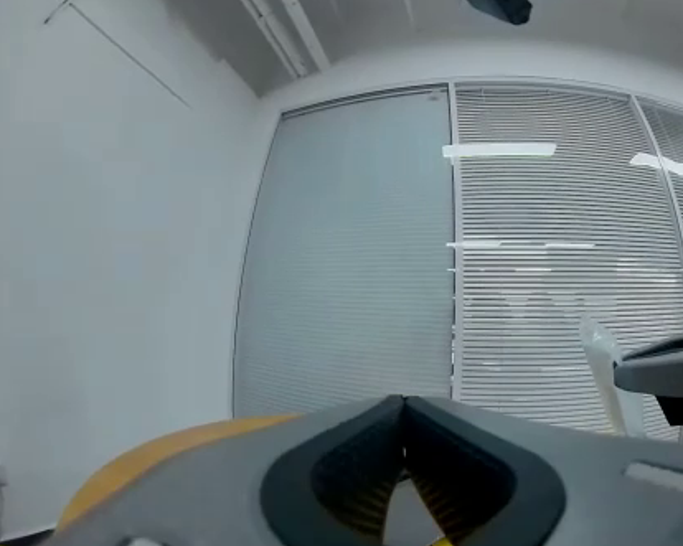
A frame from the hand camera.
Which is nearer in depth, the spot at (591, 273) or the spot at (568, 132)?
The spot at (591, 273)
How far does the camera sit from the spot at (281, 329)? (in cm)
Approximately 123.4 cm
camera to the spot at (304, 203) distance pls
(in cm)
Approximately 135.0 cm
How far apart, point to point, are the spot at (591, 273) and the spot at (281, 329)? (in cm)
Approximately 143.4 cm
distance from the spot at (568, 132) to the spot at (304, 203)? (in cm)
Approximately 145.3 cm
I'd like the distance from the camera to the spot at (612, 152). (in cm)
Approximately 70.6 cm
Could you estimate how far the spot at (492, 126) is from the camera? (in cm)
Approximately 100.8 cm
